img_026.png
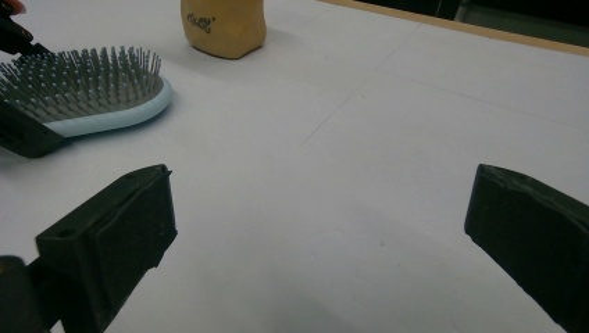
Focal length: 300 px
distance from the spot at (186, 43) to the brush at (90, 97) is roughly 15 cm
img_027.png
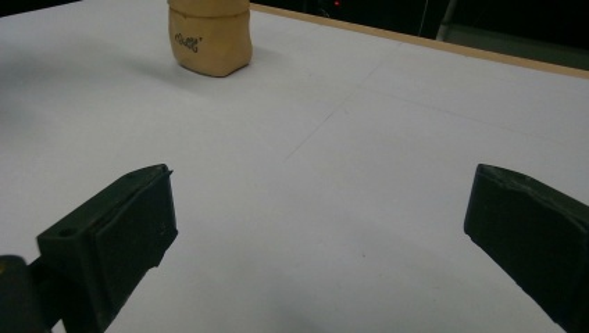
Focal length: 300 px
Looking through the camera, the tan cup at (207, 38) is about 28 cm away.
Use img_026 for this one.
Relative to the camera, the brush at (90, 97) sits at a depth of 20 cm.
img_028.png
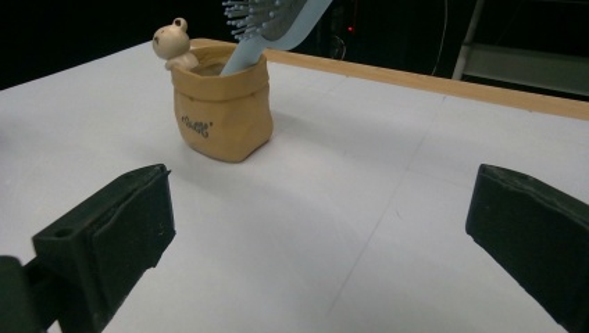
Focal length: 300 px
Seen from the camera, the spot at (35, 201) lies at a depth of 23 cm.
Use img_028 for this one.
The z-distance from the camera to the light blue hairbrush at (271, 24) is 17 cm.
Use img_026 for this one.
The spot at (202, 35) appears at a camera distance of 29 cm.
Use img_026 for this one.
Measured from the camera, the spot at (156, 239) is 8 cm away.
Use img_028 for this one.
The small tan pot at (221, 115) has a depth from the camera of 23 cm.
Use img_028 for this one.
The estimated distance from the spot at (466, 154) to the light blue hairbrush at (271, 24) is 19 cm.
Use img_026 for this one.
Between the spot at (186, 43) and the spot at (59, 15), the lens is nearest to the spot at (186, 43).
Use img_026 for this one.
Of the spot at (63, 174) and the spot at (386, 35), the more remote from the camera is the spot at (386, 35).
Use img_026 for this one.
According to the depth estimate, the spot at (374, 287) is 14 cm from the camera.
